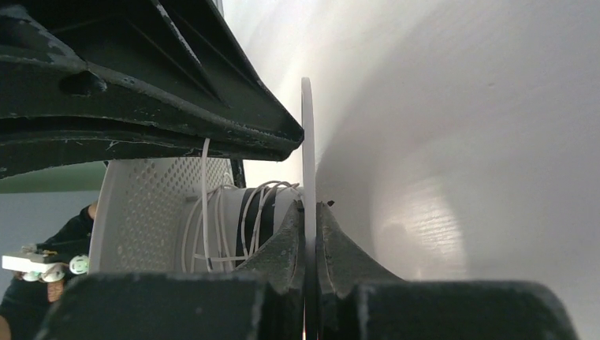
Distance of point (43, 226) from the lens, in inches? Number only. 59.9
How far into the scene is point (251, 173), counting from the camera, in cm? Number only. 40.2
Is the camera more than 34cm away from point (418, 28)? No
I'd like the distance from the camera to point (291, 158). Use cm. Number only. 31.8
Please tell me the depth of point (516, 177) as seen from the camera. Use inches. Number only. 5.6
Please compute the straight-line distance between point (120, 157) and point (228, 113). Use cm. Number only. 3.9
